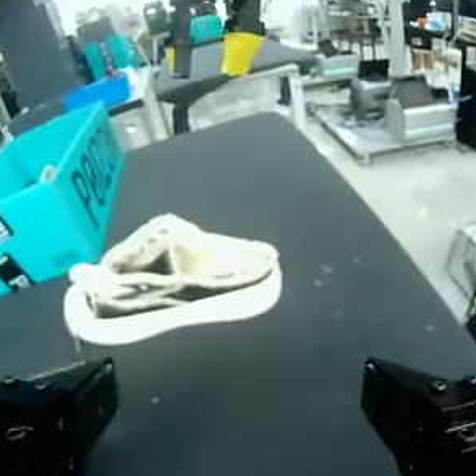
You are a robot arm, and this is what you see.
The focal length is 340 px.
- The sneaker: how wide (centimeters)? No need to be exact. Leave out the unit.
= 12
- Depth estimate for the shoebox at (28, 219), please. Answer in centimeters. No need to be exact. Leave out the unit.
= 42
- What's the length of the vector from the shoebox at (28, 219) to the sneaker at (157, 261) (centimeters)? No need to be exact. Leave out the unit.
= 22
